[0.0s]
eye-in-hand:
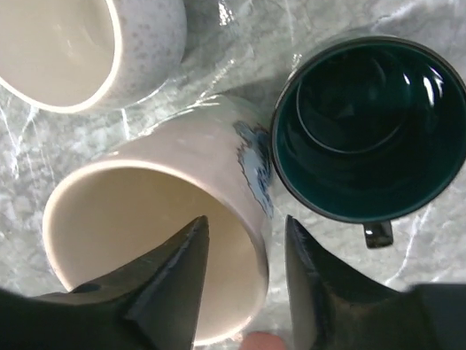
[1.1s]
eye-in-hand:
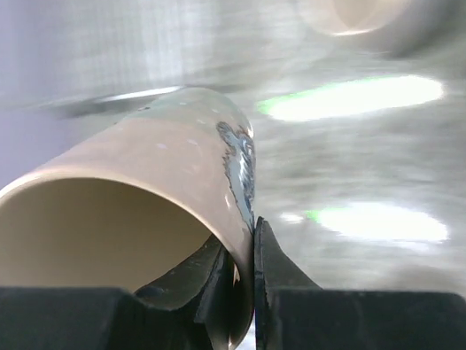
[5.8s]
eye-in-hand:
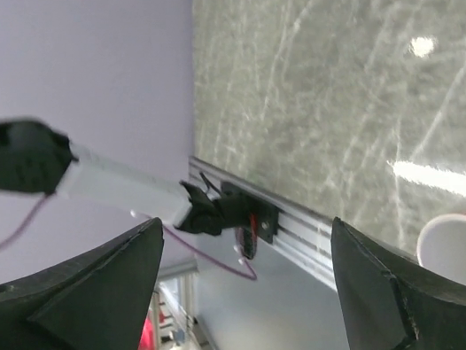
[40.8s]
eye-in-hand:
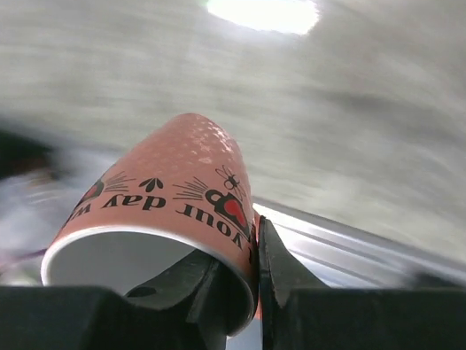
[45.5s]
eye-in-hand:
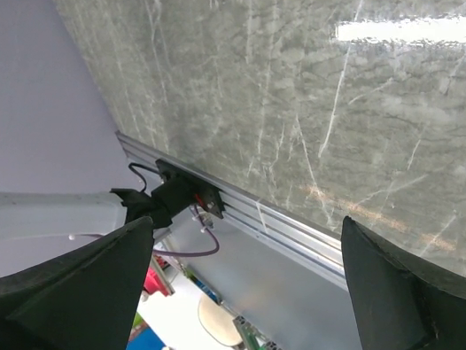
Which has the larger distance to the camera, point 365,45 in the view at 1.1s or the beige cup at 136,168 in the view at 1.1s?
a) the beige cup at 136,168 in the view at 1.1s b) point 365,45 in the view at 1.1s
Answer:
b)
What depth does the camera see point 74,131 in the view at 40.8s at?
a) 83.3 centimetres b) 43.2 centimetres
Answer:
b)
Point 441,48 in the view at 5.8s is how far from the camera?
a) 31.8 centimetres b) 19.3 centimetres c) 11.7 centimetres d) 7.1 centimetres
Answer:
a)
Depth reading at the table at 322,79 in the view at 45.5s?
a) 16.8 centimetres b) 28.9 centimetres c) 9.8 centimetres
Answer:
b)
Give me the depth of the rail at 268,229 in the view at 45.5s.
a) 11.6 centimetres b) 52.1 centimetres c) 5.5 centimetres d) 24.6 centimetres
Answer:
b)
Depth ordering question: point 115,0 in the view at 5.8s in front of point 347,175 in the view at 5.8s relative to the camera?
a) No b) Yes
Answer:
a)
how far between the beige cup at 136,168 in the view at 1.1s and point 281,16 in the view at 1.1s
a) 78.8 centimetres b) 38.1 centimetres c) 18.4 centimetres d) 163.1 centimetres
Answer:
b)
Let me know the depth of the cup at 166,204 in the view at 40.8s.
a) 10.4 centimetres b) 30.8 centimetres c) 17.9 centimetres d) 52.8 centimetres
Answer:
a)
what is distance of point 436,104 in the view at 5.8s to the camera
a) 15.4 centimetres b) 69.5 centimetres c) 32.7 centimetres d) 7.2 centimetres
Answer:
c)
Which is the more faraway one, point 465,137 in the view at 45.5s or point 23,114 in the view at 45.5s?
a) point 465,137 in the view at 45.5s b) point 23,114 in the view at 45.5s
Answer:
b)
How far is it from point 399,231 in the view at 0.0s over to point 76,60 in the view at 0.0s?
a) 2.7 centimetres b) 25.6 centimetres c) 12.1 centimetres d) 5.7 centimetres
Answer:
b)
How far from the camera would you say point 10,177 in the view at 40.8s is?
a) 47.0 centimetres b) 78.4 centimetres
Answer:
a)
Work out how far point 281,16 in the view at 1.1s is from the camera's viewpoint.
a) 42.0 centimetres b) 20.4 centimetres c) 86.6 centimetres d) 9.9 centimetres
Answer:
a)
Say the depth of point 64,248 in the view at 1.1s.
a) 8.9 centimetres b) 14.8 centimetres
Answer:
b)
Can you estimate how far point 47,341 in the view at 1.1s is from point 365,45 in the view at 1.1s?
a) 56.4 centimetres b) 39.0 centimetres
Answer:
b)
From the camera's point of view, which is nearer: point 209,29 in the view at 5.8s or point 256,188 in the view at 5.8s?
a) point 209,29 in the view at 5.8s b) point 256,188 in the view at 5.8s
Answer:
b)
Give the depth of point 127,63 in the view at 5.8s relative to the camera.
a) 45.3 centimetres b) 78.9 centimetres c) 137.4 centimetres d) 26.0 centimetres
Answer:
b)
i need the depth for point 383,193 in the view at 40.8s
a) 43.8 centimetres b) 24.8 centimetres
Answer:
b)
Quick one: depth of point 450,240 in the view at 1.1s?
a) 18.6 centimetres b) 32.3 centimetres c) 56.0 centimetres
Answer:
b)
